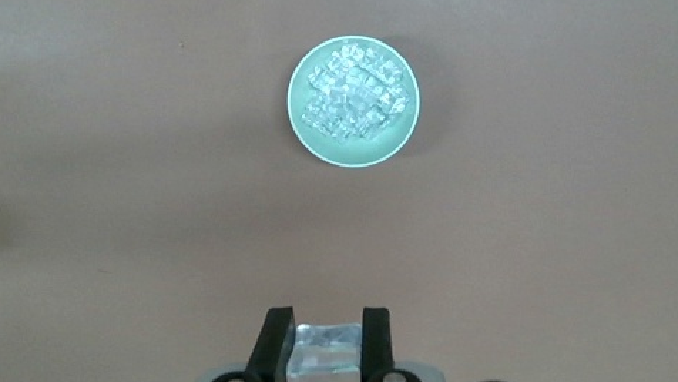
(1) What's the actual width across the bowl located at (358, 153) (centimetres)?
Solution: Something like 13.8 centimetres.
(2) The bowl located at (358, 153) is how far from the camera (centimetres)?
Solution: About 59.8 centimetres.
